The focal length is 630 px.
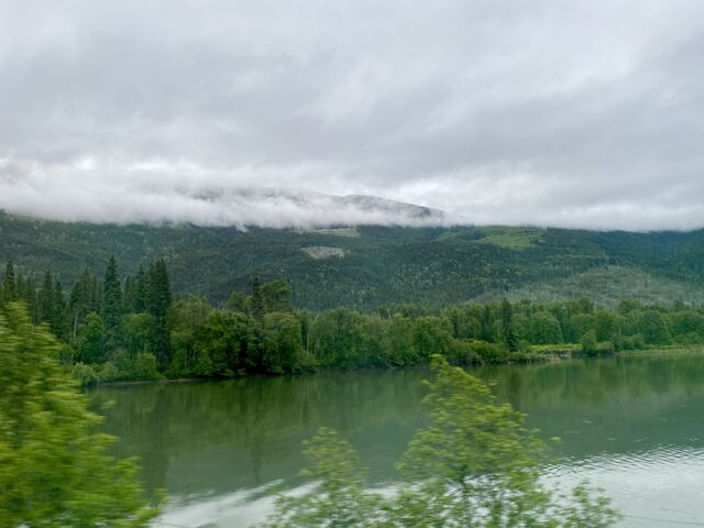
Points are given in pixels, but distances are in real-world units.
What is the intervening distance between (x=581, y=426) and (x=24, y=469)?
41020 mm

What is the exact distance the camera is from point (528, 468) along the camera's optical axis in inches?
388

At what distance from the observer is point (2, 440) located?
305 inches

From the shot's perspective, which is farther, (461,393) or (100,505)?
(461,393)

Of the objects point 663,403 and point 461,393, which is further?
point 663,403

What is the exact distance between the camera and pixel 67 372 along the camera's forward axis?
933 cm

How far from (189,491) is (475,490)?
23.7m

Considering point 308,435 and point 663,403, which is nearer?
point 308,435

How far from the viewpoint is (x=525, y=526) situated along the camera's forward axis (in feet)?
30.9

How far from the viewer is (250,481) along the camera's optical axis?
31.7 m

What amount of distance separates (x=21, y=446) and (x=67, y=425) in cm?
74

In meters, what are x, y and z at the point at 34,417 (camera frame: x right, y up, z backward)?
(-3.83, -1.85, -7.62)

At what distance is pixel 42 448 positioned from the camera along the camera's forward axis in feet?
24.5

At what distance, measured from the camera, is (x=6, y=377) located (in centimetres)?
815

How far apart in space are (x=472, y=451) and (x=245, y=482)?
2435cm

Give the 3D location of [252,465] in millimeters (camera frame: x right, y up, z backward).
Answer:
(-5579, -11313, -35375)

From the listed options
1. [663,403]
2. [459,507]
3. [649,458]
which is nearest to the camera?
[459,507]

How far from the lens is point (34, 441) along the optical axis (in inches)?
297

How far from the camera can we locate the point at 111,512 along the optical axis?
786 cm

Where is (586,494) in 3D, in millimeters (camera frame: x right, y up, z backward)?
(3788, -3717, -10180)

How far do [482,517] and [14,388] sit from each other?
22.8 ft

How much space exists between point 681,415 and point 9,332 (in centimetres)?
4774

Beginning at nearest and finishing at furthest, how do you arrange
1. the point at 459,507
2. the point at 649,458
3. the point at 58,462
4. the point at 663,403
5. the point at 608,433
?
the point at 58,462
the point at 459,507
the point at 649,458
the point at 608,433
the point at 663,403
